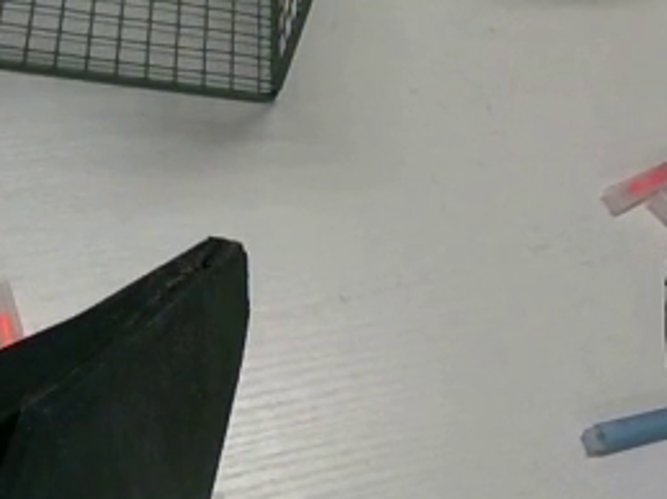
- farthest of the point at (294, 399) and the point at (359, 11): the point at (359, 11)
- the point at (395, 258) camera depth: 18 in
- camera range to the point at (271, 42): 19 in
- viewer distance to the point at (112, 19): 19 in
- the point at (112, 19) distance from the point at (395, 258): 7 in
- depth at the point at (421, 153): 19 in
